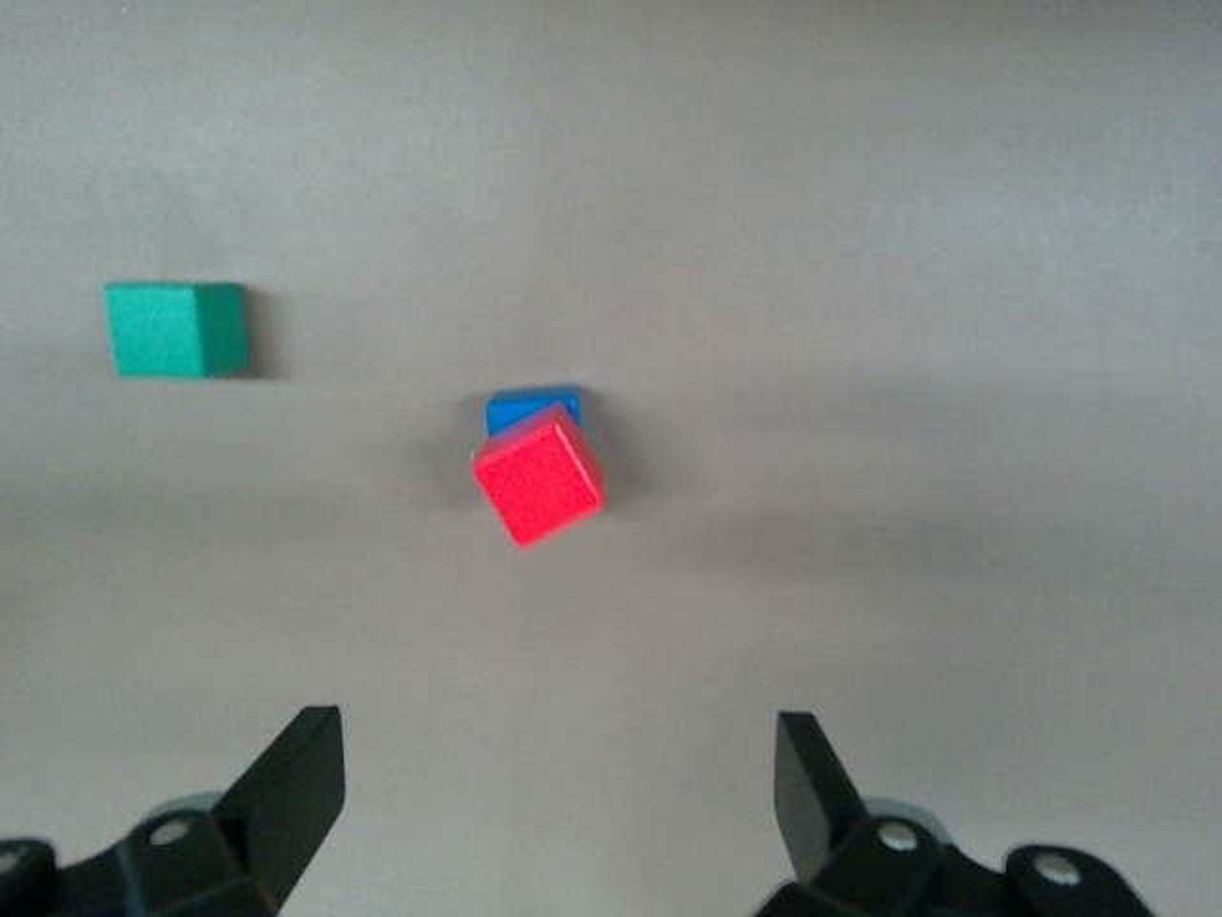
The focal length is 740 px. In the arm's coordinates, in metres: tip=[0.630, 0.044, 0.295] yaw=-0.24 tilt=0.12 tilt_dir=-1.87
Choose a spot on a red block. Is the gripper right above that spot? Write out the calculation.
Red block: pixel (537, 469)
Spot straight below the gripper: (592, 489)
Gap right in the picture ≈ -0.026 m
Gap up in the picture ≈ 0.010 m
Picture right, in the arm's axes = (cos(yaw), sin(yaw)) = (cos(-0.24), sin(-0.24)) = (0.971, -0.238)
Picture up, in the arm's axes = (-sin(yaw), cos(yaw)) = (0.238, 0.971)
Move = gap right · picture right + gap up · picture up = -0.026 · (0.971, -0.238) + 0.010 · (0.238, 0.971) = (-0.023, 0.016) m
Target = tip + move = (0.630, 0.044) + (-0.023, 0.016) = (0.607, 0.060) m
Length of the move = √((-0.023)² + 0.016²) = 0.028 m
Lined up (within 0.02 m)? 0.028 ≥ 0.02, so no
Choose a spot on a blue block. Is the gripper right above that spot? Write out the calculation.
Blue block: pixel (510, 405)
Spot straight below the gripper: (592, 489)
Gap right in the picture ≈ -0.045 m
Gap up in the picture ≈ 0.033 m
Picture right, in the arm's axes = (cos(yaw), sin(yaw)) = (cos(-0.24), sin(-0.24)) = (0.971, -0.238)
Picture up, in the arm's axes = (-sin(yaw), cos(yaw)) = (0.238, 0.971)
Move = gap right · picture right + gap up · picture up = -0.045 · (0.971, -0.238) + 0.033 · (0.238, 0.971) = (-0.036, 0.043) m
Target = tip + move = (0.630, 0.044) + (-0.036, 0.043) = (0.594, 0.087) m
Length of the move = √((-0.036)² + 0.043²) = 0.056 m
Lined up (within 0.02 m)? 0.056 ≥ 0.02, so no
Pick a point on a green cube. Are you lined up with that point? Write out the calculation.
Green cube: pixel (172, 329)
Spot straight below the gripper: (592, 489)
Gap right in the picture ≈ -0.222 m
Gap up in the picture ≈ 0.077 m
Picture right, in the arm's axes = (cos(yaw), sin(yaw)) = (cos(-0.24), sin(-0.24)) = (0.971, -0.238)
Picture up, in the arm's axes = (-sin(yaw), cos(yaw)) = (0.238, 0.971)
Move = gap right · picture right + gap up · picture up = -0.222 · (0.971, -0.238) + 0.077 · (0.238, 0.971) = (-0.197, 0.128) m
Target = tip + move = (0.630, 0.044) + (-0.197, 0.128) = (0.433, 0.172) m
Length of the move = √((-0.197)² + 0.128²) = 0.235 m
Lined up (within 0.02 m)? 0.235 ≥ 0.02, so no
